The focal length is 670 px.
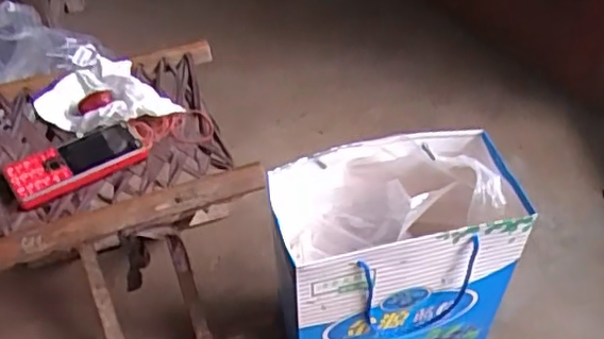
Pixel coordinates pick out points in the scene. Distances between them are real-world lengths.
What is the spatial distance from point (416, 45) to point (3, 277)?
866mm

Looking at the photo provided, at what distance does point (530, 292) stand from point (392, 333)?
26.8cm

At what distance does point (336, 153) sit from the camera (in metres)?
0.69

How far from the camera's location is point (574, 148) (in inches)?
41.67

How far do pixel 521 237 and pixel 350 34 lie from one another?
0.89 meters

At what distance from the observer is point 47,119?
2.331ft

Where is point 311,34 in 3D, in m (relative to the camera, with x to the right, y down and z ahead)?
(0.020, -0.294, 1.451)

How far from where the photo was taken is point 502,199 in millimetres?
658

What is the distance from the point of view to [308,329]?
0.69 metres

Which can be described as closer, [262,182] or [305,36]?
[262,182]

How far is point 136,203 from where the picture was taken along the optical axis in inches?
24.22

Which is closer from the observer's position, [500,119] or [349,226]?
[349,226]

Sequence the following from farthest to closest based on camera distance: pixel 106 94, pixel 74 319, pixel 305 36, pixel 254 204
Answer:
pixel 305 36 → pixel 254 204 → pixel 74 319 → pixel 106 94

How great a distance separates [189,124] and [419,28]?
801 millimetres

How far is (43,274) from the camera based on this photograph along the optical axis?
97.7 cm

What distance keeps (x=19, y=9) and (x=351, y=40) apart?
666mm

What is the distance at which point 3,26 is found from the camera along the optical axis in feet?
3.38

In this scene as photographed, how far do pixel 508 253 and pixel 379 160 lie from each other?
16.4 centimetres

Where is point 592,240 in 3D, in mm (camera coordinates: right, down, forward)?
(419, 103, 954)

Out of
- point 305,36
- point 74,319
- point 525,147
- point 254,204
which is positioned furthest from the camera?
point 305,36

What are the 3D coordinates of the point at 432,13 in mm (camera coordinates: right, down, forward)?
(272, -325, 1383)

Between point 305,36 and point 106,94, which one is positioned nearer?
point 106,94

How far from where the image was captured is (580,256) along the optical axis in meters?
0.94
